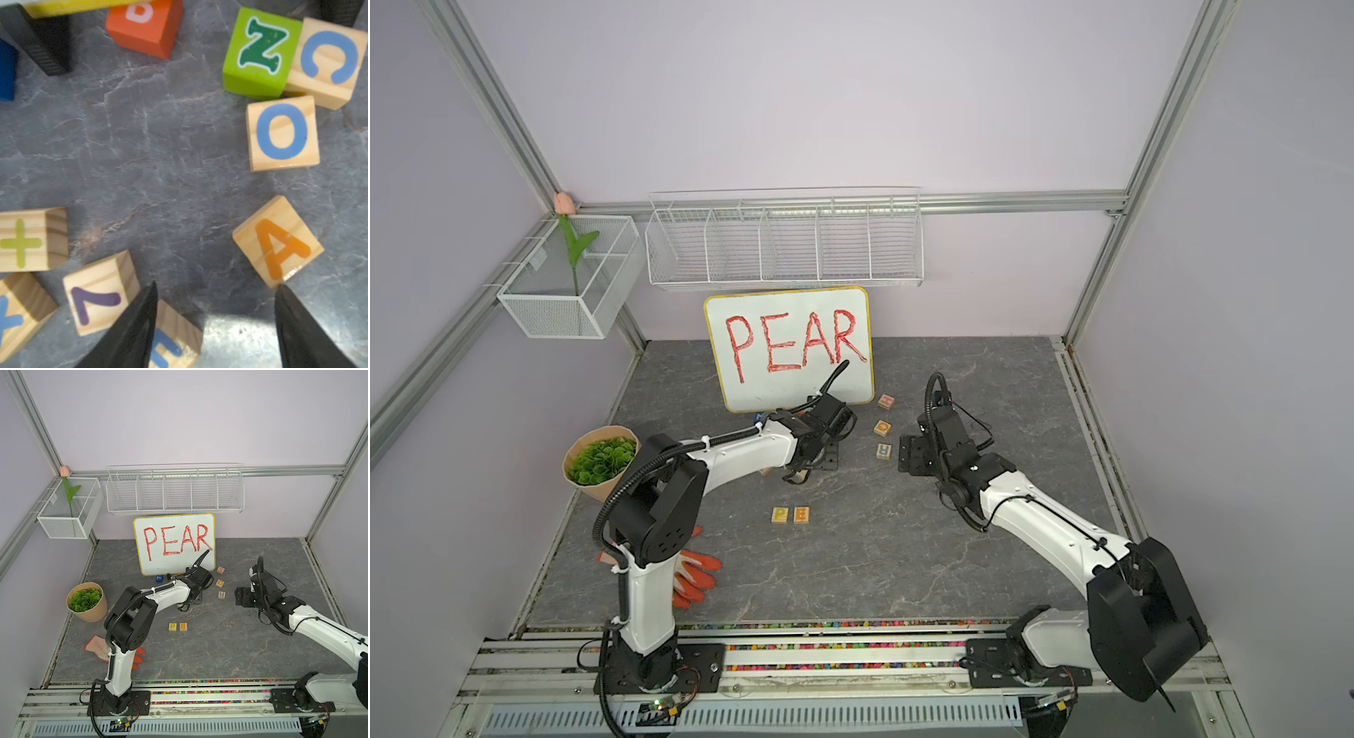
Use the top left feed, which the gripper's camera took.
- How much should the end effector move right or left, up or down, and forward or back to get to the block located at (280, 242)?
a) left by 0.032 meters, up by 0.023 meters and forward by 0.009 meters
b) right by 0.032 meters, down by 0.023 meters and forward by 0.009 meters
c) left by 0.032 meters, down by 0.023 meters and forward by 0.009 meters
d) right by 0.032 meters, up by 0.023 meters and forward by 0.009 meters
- d
